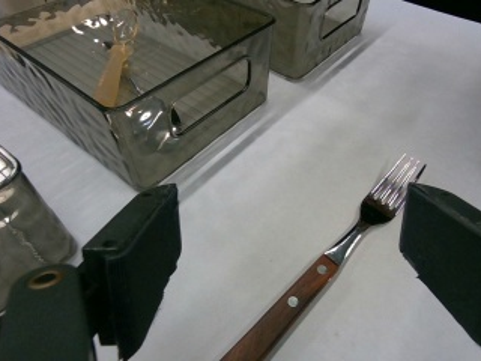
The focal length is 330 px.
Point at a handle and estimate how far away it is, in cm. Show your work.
Position in the image: (262, 336)
Edges: (272, 305), (292, 324)
Size in the image = sqrt((292 - 272)**2 + (324 - 305)**2) = 28 px
Actual size ~ 1.4 cm
Depth = focal length * actual size / size in the image = 330 * 1.4 / 28 = 16.5 cm
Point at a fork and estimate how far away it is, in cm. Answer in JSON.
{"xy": [382, 205], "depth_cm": 23.6}
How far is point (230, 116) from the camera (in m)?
0.270
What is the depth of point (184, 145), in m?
0.238
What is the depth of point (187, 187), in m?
0.241
